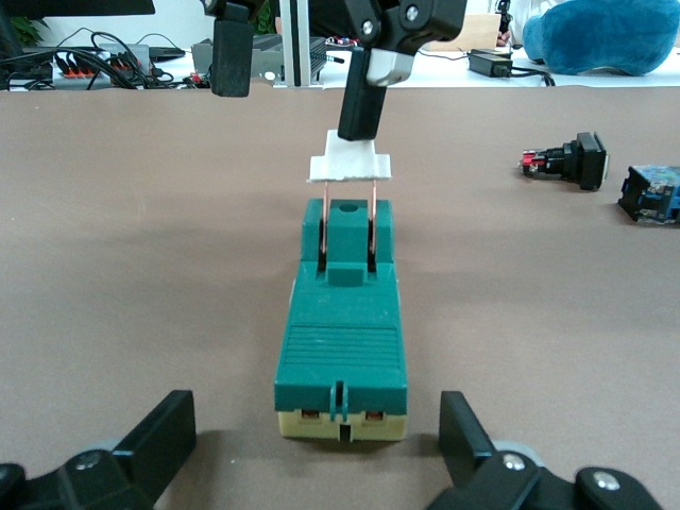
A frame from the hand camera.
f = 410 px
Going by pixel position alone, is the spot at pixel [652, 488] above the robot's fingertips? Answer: No.
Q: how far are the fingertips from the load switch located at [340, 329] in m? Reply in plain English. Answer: 0.041 metres from the fingertips.
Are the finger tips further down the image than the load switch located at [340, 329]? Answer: Yes.
